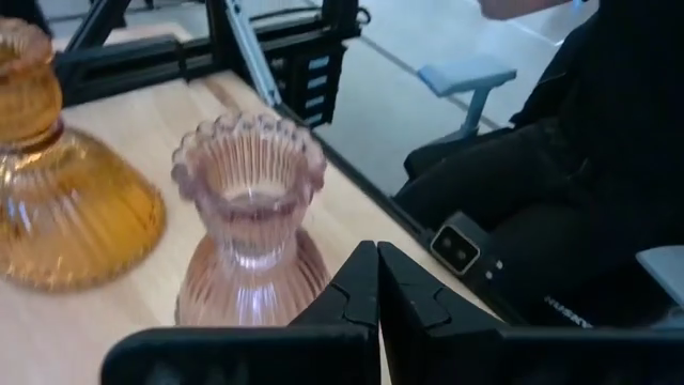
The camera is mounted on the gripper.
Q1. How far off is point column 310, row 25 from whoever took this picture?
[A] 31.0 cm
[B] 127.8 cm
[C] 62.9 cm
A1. C

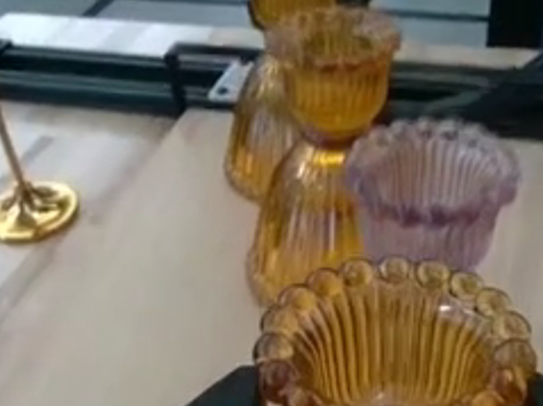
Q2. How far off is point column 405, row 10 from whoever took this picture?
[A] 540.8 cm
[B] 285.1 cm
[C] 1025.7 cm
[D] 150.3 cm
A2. B

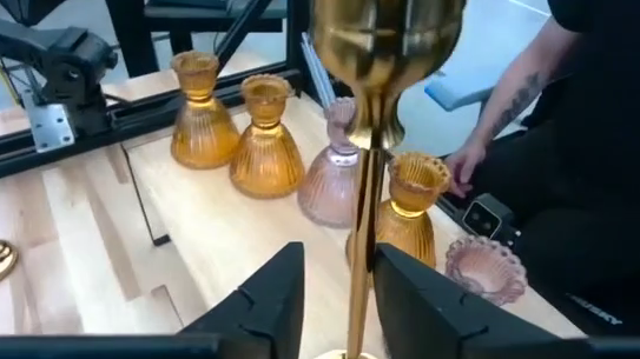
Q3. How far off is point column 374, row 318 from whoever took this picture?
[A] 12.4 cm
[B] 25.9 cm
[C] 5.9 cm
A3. B

